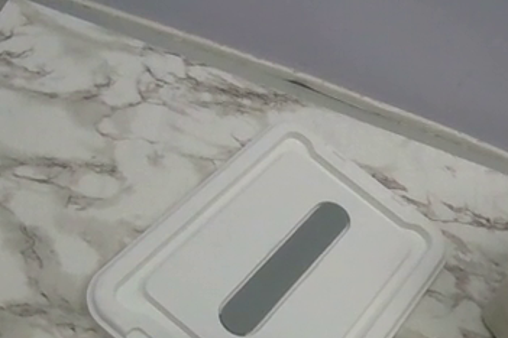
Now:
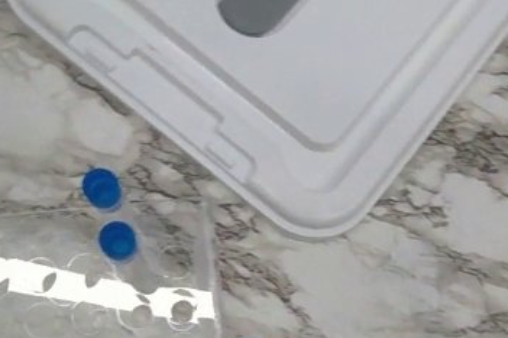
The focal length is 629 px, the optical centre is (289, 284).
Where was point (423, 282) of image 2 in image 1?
out of view
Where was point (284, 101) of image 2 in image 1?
out of view
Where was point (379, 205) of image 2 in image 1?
out of view
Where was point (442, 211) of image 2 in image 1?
out of view
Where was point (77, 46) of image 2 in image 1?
out of view
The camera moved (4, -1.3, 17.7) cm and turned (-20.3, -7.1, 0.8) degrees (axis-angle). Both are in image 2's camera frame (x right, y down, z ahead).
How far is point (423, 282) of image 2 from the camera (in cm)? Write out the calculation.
Match in image 1: out of view, so can't triangulate
Depth by eye: about 32.0 cm
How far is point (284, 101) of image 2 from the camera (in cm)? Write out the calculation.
Match in image 1: out of view, so can't triangulate
Depth by eye: about 30.6 cm
